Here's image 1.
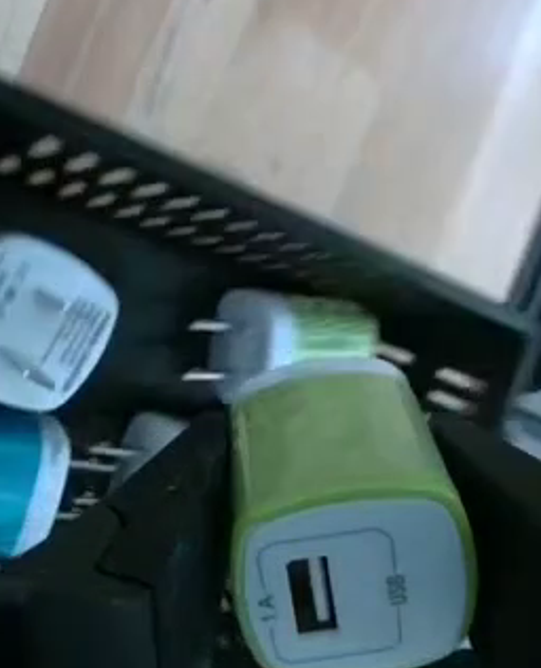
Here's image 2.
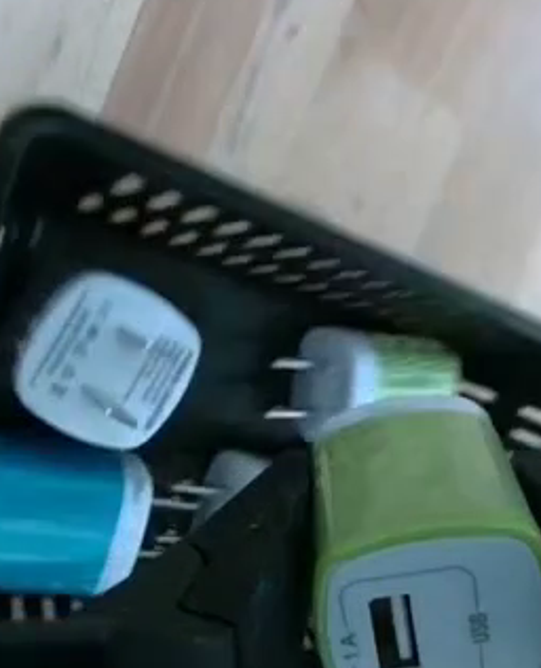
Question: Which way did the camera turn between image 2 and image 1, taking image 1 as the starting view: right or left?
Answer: Left

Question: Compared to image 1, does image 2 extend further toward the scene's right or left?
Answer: Left

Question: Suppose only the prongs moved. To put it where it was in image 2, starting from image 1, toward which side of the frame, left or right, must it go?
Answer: Right

